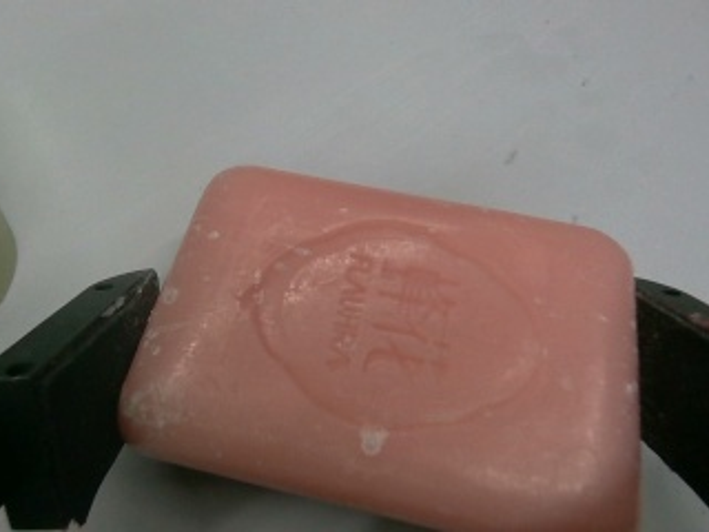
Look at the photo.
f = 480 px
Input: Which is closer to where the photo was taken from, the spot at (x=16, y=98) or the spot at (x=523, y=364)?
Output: The spot at (x=523, y=364).
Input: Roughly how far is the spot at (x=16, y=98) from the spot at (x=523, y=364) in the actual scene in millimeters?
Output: 144mm.
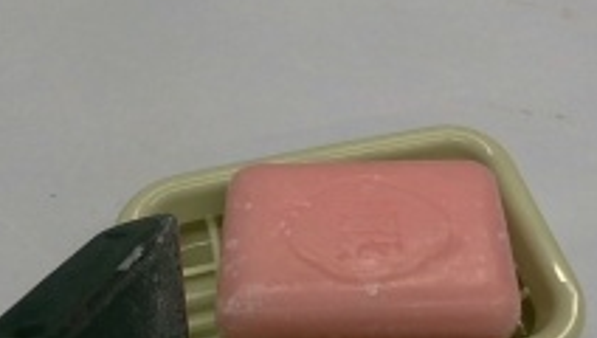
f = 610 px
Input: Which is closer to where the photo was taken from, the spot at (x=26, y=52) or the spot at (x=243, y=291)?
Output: The spot at (x=243, y=291).
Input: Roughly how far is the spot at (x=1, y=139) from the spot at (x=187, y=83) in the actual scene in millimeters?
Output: 73mm.
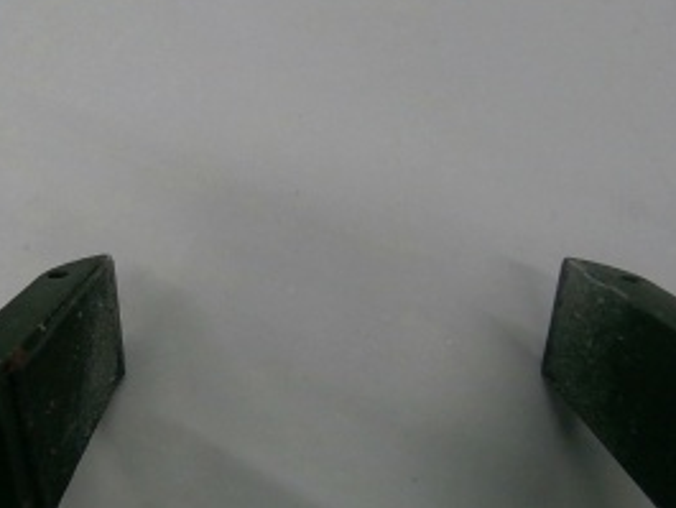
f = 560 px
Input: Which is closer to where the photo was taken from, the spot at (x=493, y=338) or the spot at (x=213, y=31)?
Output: The spot at (x=493, y=338).
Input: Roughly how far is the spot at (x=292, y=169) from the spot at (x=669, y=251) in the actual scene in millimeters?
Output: 80mm.
